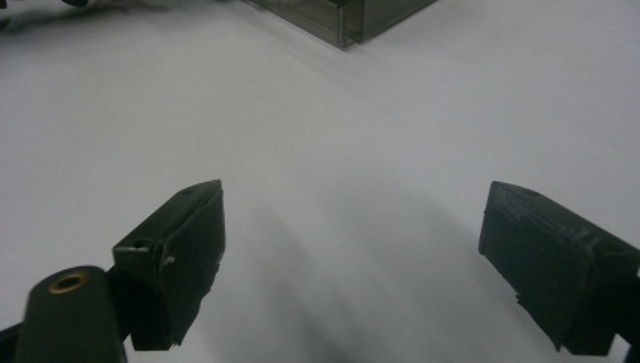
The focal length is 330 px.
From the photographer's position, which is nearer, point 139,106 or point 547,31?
point 139,106

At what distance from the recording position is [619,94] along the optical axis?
0.20 m

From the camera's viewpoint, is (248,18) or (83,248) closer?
(83,248)

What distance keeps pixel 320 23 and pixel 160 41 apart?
13.4 centimetres

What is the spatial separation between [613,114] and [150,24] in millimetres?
350

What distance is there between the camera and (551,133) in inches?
7.22

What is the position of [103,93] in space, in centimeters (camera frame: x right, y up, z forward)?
(-15.5, 6.4, 23.4)

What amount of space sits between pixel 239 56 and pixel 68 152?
13.0 cm

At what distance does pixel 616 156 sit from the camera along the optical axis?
17.1 cm

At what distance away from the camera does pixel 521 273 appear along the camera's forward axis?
0.08m

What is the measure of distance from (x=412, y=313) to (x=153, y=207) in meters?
0.14

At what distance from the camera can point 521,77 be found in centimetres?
21.3

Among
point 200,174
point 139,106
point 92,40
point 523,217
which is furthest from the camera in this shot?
point 92,40

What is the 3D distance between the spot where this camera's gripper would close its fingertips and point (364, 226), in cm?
4.8

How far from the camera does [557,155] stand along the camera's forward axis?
0.17m

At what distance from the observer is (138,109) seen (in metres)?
0.22

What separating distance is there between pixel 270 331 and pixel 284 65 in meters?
0.18

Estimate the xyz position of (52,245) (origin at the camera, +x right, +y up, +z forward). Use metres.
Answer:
(-0.133, -0.032, 0.162)

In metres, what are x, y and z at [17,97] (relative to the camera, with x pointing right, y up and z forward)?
(-0.220, 0.062, 0.238)

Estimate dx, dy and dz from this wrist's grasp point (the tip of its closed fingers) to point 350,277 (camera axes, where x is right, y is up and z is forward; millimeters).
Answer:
(5, -33, 30)

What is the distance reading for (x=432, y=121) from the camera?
0.639 ft

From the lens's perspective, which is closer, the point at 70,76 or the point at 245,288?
the point at 245,288

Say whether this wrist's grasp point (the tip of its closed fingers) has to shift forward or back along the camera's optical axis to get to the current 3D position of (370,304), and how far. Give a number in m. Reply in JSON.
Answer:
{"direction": "forward", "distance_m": 0.023}

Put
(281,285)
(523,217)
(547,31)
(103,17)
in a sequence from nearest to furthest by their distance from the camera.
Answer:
1. (523,217)
2. (281,285)
3. (547,31)
4. (103,17)

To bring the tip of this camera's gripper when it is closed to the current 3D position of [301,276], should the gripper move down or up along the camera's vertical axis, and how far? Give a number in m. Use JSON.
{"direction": "down", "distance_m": 0.033}

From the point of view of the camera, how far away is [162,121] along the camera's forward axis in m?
0.21

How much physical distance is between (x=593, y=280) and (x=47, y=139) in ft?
0.90
